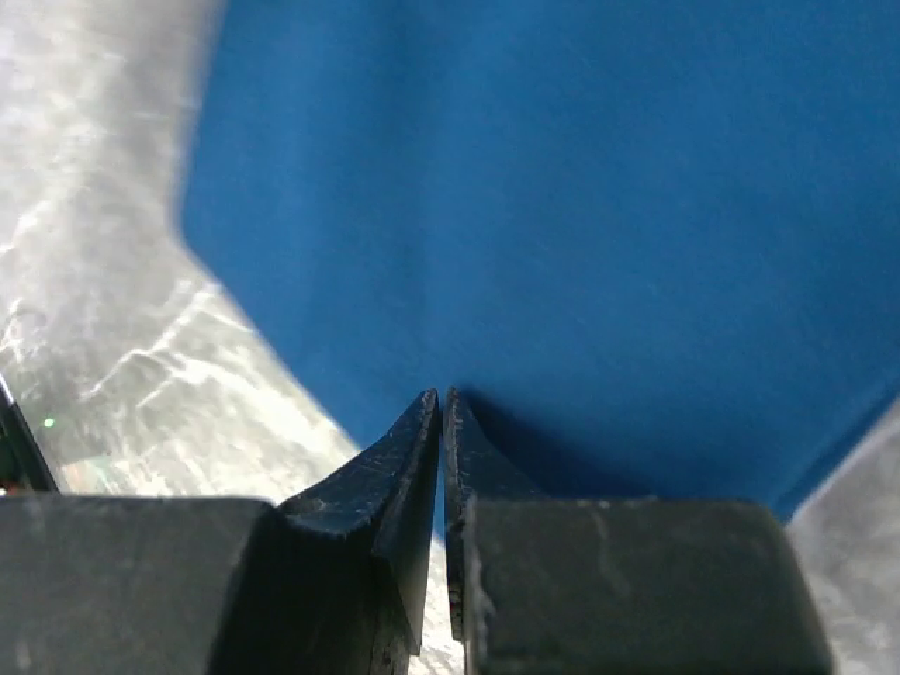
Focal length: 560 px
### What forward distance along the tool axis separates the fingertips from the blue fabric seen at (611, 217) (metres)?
The blue fabric seen at (611, 217) is 0.025 m ahead.

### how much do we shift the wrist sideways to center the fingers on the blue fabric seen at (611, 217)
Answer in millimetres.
My estimate is 41 mm to the right.

